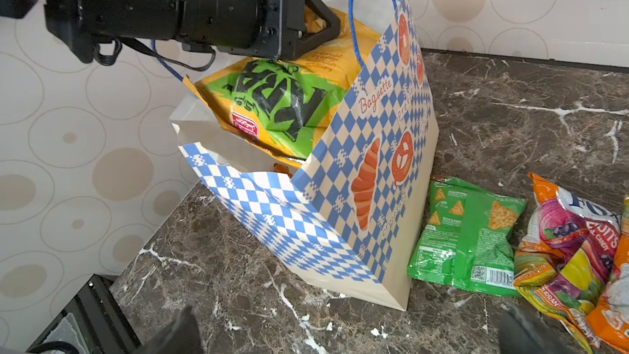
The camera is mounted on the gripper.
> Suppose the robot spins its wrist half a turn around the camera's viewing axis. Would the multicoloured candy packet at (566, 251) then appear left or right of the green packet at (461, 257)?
Left
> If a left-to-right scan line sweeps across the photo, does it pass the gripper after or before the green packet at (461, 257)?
Before
